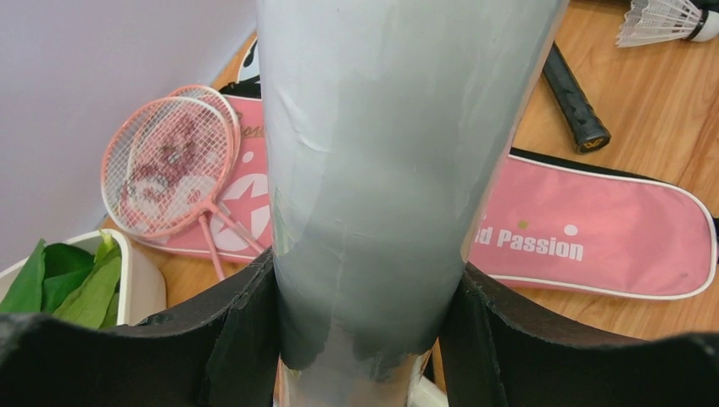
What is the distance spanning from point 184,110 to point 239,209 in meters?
0.20

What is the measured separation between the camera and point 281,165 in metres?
0.08

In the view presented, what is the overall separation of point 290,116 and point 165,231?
44.4cm

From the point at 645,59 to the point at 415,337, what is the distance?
428 millimetres

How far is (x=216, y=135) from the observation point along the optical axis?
49.4 centimetres

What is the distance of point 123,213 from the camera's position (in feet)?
1.62

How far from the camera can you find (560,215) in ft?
1.05

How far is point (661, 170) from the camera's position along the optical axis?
1.066 ft

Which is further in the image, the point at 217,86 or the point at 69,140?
the point at 217,86

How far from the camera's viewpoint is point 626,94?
36.5cm

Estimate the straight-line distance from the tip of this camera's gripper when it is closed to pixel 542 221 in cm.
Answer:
23.5

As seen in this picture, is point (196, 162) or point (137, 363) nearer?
point (137, 363)

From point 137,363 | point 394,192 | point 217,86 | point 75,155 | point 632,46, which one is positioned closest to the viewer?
point 137,363

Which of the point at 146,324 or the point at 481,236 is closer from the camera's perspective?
the point at 146,324

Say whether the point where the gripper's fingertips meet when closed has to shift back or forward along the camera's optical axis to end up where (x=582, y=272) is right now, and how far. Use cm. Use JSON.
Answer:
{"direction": "forward", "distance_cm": 14.3}

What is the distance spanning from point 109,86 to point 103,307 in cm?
32.8

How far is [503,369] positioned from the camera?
2.83 inches

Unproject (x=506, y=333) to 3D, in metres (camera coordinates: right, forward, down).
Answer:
(0.027, 0.071, 0.025)

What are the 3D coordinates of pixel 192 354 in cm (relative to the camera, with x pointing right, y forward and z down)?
(-2.9, 6.0, 2.4)

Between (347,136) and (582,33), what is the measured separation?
46.5cm

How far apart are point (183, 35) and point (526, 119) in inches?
20.85

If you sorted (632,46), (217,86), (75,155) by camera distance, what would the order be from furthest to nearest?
(217,86) > (75,155) > (632,46)

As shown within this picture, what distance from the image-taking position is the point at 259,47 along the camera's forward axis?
7.1 cm

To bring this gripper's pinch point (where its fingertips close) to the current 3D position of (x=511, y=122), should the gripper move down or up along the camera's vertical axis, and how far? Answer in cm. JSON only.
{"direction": "up", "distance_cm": 3.3}

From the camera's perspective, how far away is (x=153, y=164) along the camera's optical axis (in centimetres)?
52.3

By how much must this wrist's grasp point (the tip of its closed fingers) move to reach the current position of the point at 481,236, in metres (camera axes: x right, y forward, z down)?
(0.106, 0.186, 0.010)

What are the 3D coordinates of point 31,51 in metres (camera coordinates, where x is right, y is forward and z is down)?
(-0.416, 0.451, -0.194)
